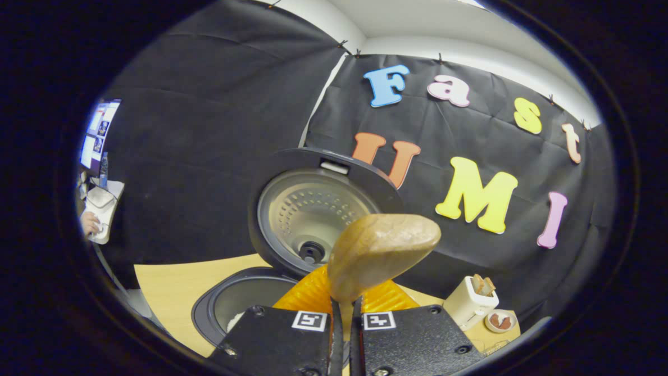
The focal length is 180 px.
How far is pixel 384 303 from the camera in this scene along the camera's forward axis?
78mm

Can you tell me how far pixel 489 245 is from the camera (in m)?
0.52

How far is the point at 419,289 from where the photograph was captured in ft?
2.06

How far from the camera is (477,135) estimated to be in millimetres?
622

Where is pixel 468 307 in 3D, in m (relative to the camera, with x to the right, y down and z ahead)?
(0.376, 0.381, 0.285)

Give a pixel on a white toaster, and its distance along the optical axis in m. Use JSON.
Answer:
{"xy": [473, 300], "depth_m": 0.287}

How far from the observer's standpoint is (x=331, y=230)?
253 mm

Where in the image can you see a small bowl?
(499,321)

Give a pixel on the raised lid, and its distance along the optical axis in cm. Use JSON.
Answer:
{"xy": [310, 214], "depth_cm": 24.7}

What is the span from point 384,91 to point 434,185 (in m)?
0.66

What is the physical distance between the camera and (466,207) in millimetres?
621

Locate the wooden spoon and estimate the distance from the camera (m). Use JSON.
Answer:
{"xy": [381, 249], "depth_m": 0.064}

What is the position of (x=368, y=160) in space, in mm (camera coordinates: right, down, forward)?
(166, -150, 842)

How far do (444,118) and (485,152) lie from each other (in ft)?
0.91

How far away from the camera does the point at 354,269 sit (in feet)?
0.23

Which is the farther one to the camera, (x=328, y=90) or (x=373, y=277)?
(x=328, y=90)

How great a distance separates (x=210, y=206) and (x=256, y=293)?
741 millimetres

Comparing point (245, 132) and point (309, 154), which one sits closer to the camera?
point (309, 154)

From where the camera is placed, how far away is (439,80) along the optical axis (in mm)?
711

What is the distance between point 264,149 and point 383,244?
997 millimetres

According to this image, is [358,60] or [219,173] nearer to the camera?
[219,173]
